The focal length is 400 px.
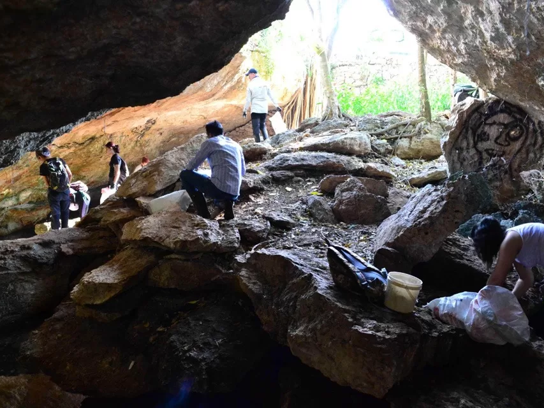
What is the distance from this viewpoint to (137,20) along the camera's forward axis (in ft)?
9.45

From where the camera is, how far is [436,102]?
1136 centimetres

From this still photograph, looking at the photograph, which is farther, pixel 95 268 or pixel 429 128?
pixel 429 128

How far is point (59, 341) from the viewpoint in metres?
4.35

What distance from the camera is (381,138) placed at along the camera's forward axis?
26.2 feet

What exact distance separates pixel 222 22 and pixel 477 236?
8.24ft

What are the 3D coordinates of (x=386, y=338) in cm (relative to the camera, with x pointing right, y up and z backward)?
(78, -91, -273)

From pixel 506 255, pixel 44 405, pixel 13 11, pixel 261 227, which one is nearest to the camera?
pixel 13 11

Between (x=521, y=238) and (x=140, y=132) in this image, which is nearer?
(x=521, y=238)

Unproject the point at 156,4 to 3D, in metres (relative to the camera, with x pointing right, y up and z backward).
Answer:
(-0.81, 1.40, -2.82)

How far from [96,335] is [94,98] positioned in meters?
2.51

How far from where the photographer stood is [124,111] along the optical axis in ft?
34.5

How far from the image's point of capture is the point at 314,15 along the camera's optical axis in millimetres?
9863

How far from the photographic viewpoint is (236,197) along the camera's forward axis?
4.93 metres

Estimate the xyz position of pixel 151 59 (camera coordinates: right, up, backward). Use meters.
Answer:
(-0.97, 1.16, -3.23)

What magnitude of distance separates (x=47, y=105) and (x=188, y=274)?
213cm

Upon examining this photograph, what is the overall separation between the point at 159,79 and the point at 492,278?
3.11 m

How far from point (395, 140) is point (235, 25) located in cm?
545

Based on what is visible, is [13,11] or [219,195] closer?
[13,11]

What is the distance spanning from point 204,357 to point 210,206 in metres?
2.20

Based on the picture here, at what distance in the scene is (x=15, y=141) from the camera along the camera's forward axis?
11.3 ft

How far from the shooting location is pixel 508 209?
486cm

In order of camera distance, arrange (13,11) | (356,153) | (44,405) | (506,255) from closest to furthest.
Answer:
(13,11) < (506,255) < (44,405) < (356,153)
